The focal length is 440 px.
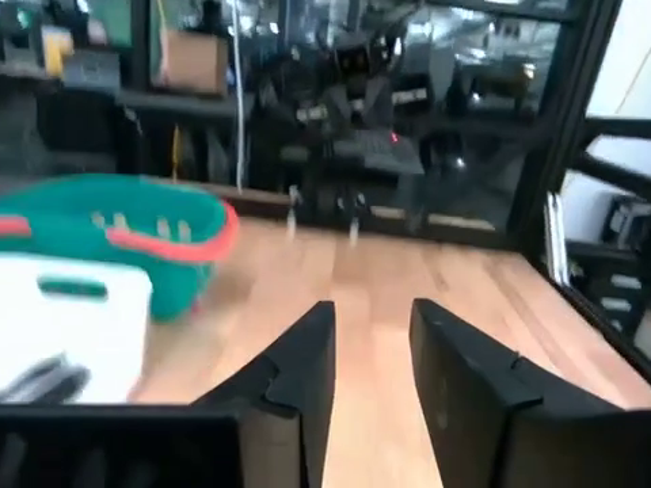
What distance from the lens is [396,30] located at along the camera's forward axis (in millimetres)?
594

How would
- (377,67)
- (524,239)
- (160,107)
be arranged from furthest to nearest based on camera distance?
(160,107) → (524,239) → (377,67)

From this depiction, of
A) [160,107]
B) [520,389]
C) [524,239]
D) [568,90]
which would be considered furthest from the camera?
[160,107]

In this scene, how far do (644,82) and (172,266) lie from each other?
3046 millimetres

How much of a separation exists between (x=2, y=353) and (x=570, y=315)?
62.1 centimetres

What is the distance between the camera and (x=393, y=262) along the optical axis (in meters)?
0.662

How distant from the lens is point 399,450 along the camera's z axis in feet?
1.048

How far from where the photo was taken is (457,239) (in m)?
0.782

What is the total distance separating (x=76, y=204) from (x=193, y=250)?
214mm

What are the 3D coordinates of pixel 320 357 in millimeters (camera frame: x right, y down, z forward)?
(-1, 20, 77)

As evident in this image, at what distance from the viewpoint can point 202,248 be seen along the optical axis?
0.404m

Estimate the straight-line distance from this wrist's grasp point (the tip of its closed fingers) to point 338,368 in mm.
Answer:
308

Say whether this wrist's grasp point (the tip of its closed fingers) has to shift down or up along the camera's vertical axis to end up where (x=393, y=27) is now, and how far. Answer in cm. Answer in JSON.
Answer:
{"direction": "up", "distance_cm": 31.3}

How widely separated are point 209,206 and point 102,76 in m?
1.617

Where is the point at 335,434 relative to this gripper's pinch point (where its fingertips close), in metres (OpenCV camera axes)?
(-0.003, 0.123, 0.218)

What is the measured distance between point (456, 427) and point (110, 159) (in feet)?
9.997

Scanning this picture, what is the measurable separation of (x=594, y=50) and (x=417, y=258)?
0.395 m

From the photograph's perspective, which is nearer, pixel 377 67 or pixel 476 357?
pixel 476 357

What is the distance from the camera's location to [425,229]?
0.780 meters

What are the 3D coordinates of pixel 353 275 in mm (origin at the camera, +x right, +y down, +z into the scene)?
(38, 44, 600)

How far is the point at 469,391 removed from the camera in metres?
0.070

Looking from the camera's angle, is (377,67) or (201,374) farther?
(377,67)

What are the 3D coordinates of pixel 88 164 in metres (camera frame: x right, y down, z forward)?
(-1.500, -0.502, 2.769)

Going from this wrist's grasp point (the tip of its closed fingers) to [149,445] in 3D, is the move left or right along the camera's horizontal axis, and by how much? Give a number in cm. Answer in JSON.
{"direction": "left", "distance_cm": 2.4}

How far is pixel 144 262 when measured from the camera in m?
0.389

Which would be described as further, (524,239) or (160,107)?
(160,107)

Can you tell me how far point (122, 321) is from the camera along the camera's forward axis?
36.0 centimetres
